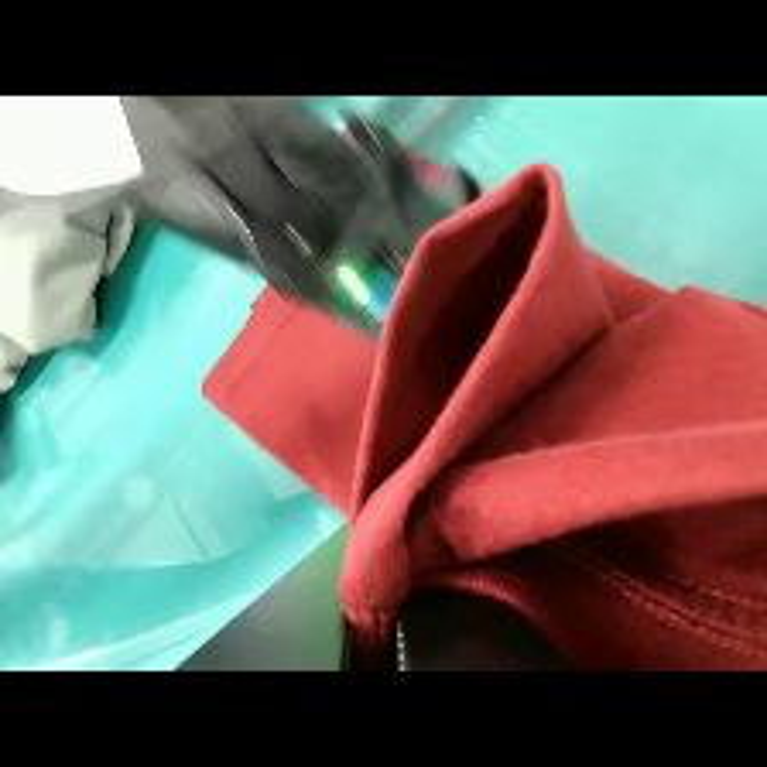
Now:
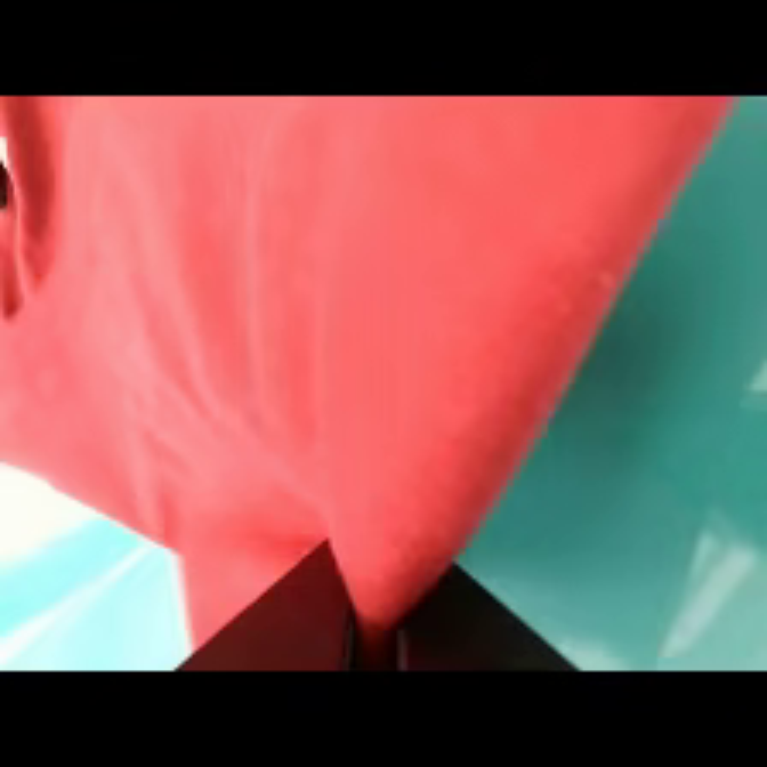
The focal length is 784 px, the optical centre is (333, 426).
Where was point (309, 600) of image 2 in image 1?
on the gripper
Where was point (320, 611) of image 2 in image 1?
on the gripper
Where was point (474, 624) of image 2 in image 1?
on the gripper
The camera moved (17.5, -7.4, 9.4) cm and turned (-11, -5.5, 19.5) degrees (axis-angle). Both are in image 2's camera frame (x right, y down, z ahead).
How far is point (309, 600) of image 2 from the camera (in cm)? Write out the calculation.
In image 1: it moves with the camera, so can't triangulate
Depth by eye ≈ 12.6 cm
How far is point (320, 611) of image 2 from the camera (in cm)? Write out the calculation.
In image 1: it moves with the camera, so can't triangulate
Depth by eye ≈ 12.3 cm
